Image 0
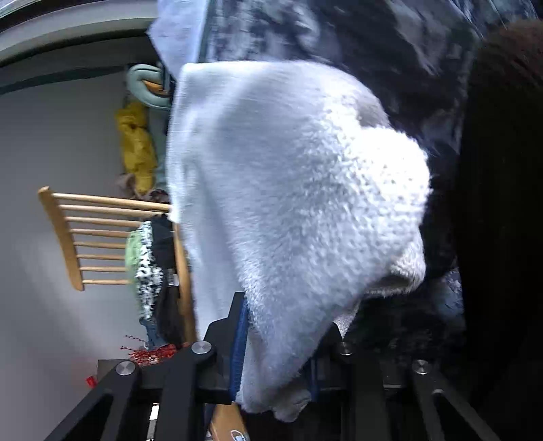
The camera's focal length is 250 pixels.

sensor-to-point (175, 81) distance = 52.9 cm
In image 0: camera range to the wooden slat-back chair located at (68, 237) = 71.1 cm
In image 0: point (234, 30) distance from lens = 22.0 cm
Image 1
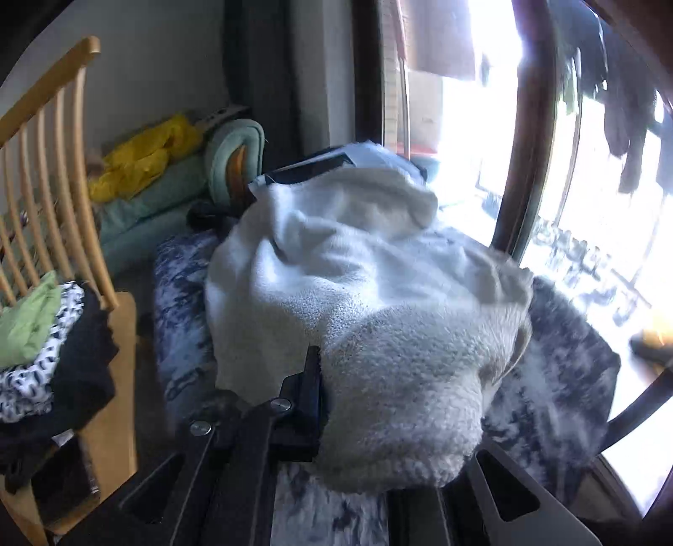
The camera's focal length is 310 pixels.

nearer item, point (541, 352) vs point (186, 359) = point (186, 359)
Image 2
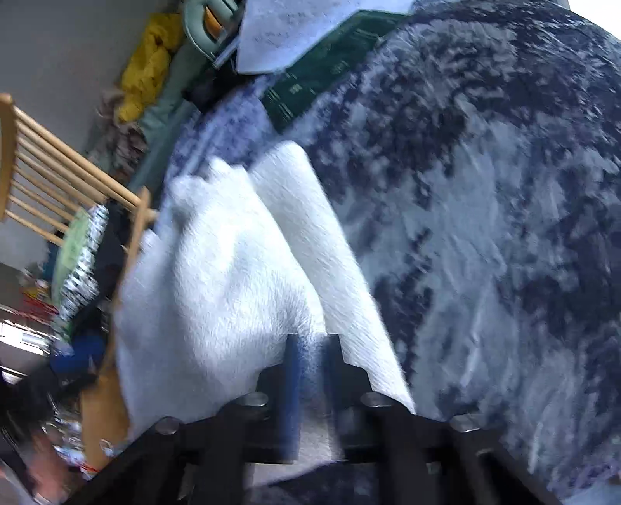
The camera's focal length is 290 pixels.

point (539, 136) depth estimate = 11.4 cm
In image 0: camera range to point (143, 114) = 105.1 cm
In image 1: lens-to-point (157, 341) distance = 34.5 cm
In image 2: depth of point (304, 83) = 28.3 cm
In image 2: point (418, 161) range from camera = 16.5 cm
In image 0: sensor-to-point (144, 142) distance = 106.4 cm
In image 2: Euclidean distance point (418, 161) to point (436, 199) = 3.2 cm
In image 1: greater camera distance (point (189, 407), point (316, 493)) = point (189, 407)
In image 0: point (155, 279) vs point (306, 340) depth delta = 48.0 cm
